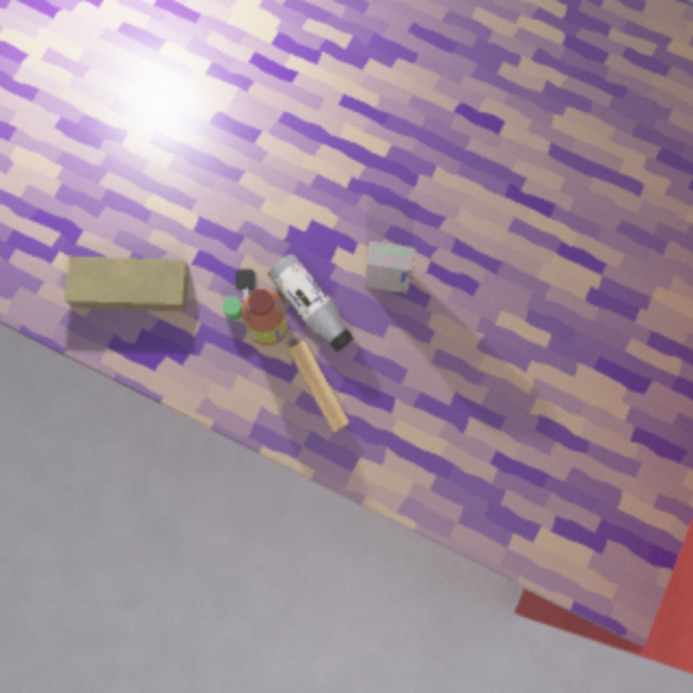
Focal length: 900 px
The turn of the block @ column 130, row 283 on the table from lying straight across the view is 2 degrees.
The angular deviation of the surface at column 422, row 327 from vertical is 90 degrees.
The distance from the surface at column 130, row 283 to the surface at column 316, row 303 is 0.244 meters.
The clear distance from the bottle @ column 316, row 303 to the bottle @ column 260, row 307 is 0.013 meters.
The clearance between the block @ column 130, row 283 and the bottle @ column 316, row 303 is 0.108 meters.
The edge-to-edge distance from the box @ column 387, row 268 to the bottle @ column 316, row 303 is 0.052 meters.
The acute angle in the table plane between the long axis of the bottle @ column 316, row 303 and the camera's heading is 42 degrees.
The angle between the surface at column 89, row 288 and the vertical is 90 degrees.
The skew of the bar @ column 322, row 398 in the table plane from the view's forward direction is 32 degrees.
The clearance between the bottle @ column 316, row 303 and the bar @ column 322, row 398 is 0.017 meters.
